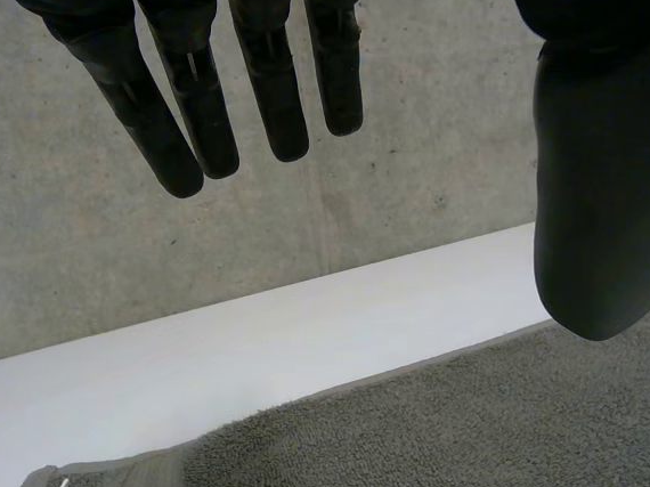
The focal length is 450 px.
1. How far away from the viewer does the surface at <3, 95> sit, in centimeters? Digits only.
52.8
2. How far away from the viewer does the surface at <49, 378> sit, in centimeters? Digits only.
49.6
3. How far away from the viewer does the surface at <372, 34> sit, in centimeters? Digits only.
65.2
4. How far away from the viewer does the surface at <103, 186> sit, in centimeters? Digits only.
57.8
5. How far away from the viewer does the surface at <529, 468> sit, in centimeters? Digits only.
26.6
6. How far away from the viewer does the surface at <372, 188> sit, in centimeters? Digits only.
69.9
